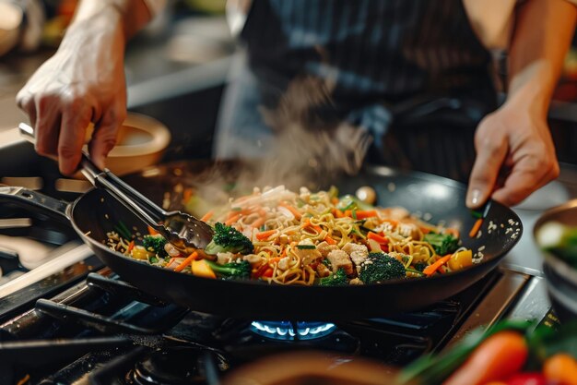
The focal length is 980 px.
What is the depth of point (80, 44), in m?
0.914
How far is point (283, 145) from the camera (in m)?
1.105
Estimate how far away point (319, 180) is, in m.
1.039
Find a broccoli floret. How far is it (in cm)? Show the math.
Position in the image: (229, 241)
Opposite edges: (212, 238), (253, 246)
Span in the image = √((253 − 212)² + (246 − 238)²) = 42 px
True span ≈ 3.4 cm
Depth = focal length × true span / span in the image = 980 × 3.4 / 42 = 79.3 cm
